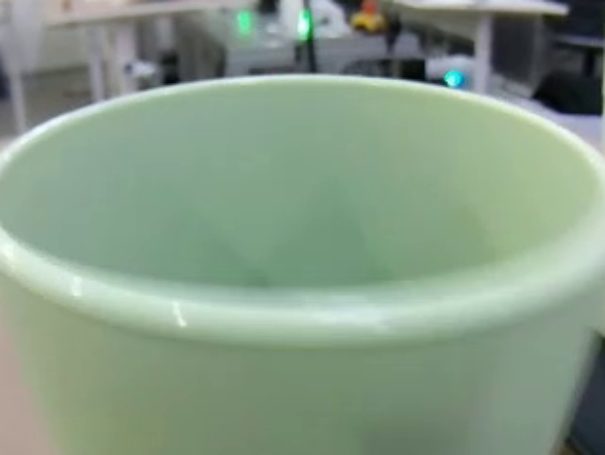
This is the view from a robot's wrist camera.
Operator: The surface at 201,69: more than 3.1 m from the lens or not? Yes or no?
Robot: No.
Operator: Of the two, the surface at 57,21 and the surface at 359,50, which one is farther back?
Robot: surface at 359,50
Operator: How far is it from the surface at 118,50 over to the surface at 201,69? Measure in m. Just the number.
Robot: 0.49
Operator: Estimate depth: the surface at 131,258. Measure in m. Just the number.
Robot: 0.12
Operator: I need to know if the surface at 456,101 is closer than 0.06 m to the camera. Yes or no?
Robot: No.
